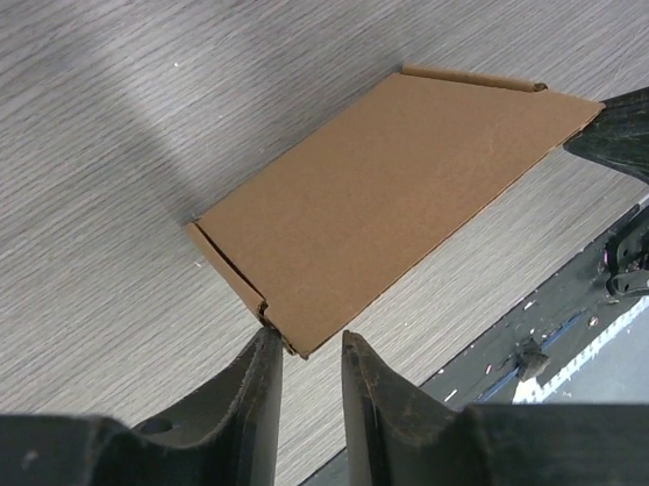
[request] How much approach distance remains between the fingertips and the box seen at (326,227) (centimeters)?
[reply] 3.6 centimeters
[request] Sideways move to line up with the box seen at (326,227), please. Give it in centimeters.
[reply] Right 0.5 centimeters
